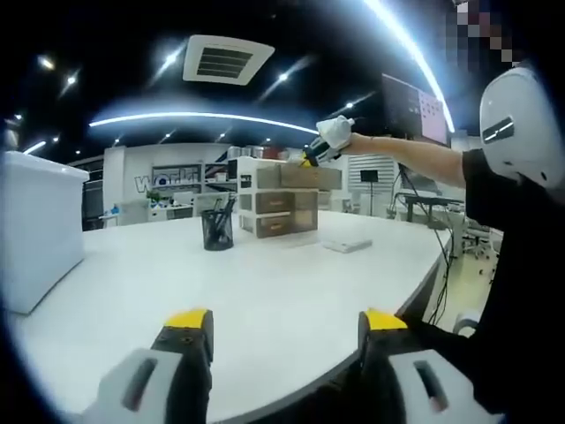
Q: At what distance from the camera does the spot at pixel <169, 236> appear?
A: Approximately 60.3 centimetres.
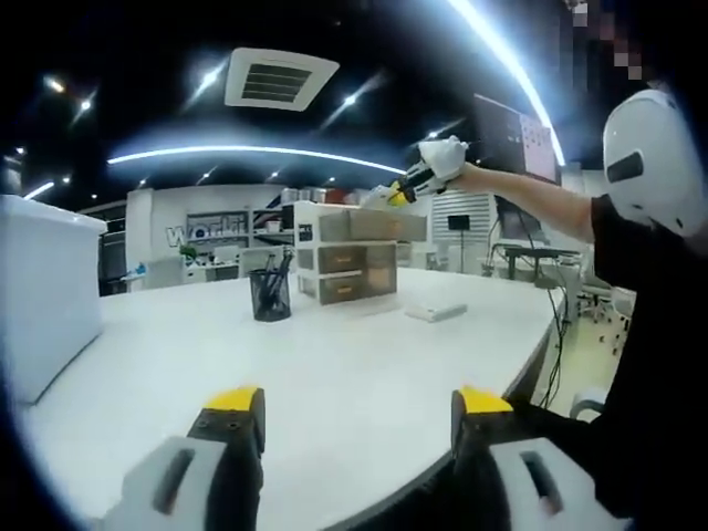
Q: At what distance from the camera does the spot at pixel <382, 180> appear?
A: Approximately 566.0 centimetres.
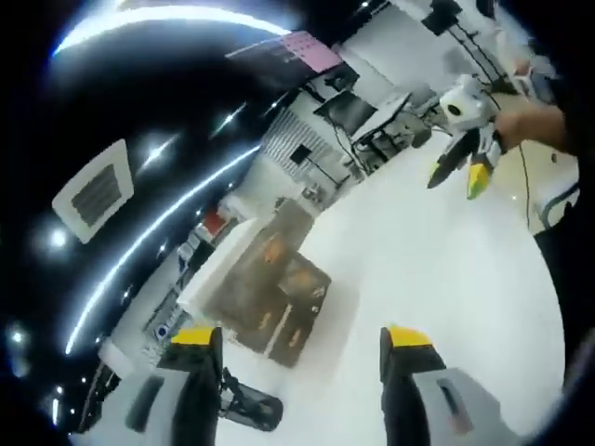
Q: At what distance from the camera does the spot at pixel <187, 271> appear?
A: Approximately 449.7 centimetres.
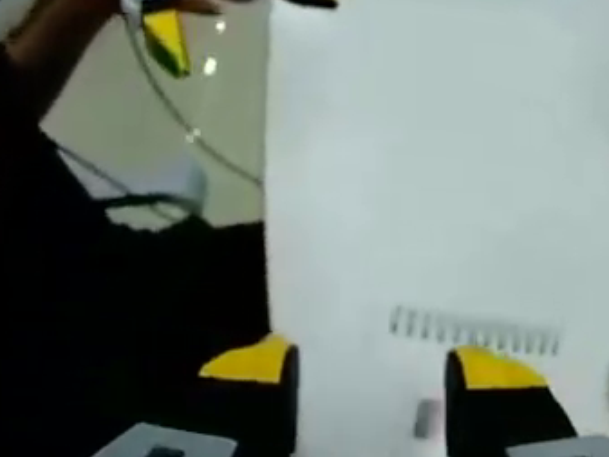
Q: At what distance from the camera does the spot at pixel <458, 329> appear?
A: Approximately 18.6 centimetres.
